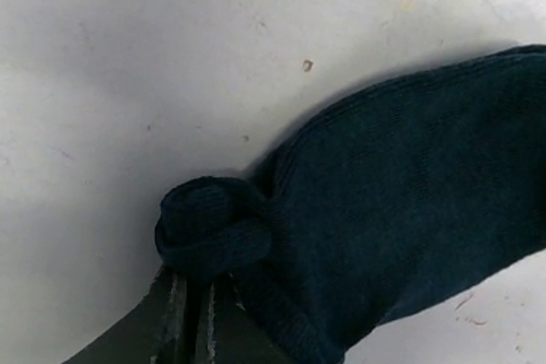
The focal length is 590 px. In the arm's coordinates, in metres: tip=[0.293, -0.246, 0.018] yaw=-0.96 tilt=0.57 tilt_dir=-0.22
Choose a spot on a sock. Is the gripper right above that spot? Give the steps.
Sock: at (432, 178)
Going straight down, the gripper lands at: (187, 254)
Error right in the picture ≈ 0.071 m
Error up in the picture ≈ 0.013 m
Picture right, in the arm's axes = (cos(yaw), sin(yaw)) = (cos(-0.96), sin(-0.96)) = (0.574, -0.819)
Picture up, in the arm's axes = (-sin(yaw), cos(yaw)) = (0.819, 0.574)
Move = error right × picture right + error up × picture up = 0.071 × (0.574, -0.819) + 0.013 × (0.819, 0.574) = (0.051, -0.051) m
New position = tip + move = (0.293, -0.246) + (0.051, -0.051) = (0.344, -0.297) m
Length of the move = √(0.051² + (-0.051)²) = 0.072 m
Lined up (within 0.02 m)? 0.072 ≥ 0.02, so no
